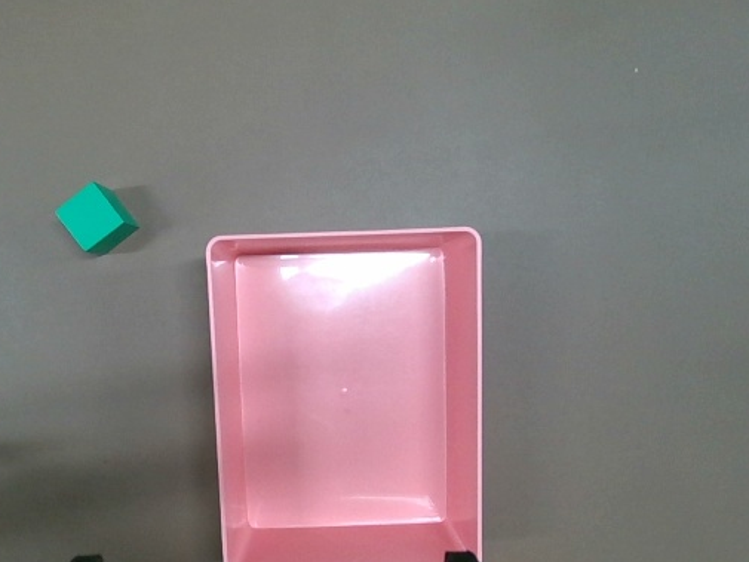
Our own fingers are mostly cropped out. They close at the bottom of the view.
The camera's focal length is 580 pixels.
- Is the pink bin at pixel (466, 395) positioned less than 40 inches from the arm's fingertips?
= Yes
